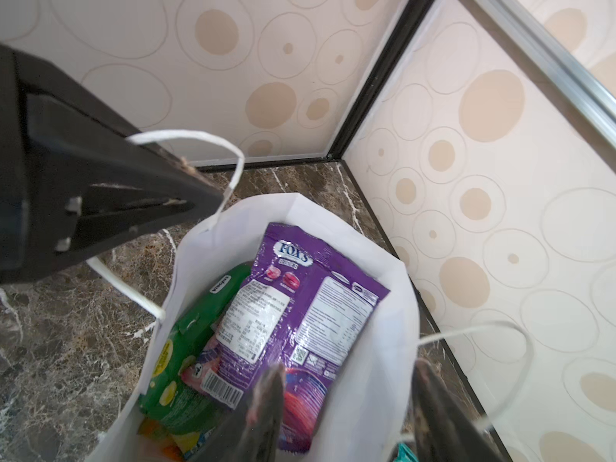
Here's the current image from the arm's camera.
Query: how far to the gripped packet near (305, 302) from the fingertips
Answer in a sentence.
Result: Measured from the fingertips, the gripped packet near (305, 302) is 154 mm away.
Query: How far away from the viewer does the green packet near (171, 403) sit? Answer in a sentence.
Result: The green packet near (171, 403) appears at a camera distance of 209 mm.
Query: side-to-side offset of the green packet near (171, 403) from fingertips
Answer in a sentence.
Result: Lining my fingers up with the green packet near (171, 403) takes a sideways move of 141 mm left.
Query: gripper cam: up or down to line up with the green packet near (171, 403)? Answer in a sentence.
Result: For the jaws to point directly at the green packet near (171, 403), the camera frame direction is down.
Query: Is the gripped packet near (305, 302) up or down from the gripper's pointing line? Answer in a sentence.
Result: To aim directly at the gripped packet near (305, 302), the end effector must shift, in its own frame, down.
